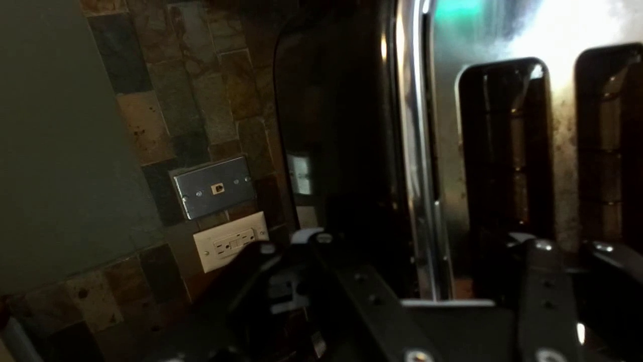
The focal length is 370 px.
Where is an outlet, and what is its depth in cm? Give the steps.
Location: (230, 242)
Edge pixels: (198, 254), (267, 230)
Size in pixels = √((267 − 198)² + (254 − 230)²) = 73 px
Real size ≈ 12.0 cm
Distance = focal length × real size / size in pixels = 370 × 12.0 / 73 = 60.8 cm
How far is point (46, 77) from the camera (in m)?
0.459
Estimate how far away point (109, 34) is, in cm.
47.5
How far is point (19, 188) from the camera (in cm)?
47.6
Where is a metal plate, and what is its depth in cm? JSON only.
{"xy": [214, 188], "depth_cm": 59.0}
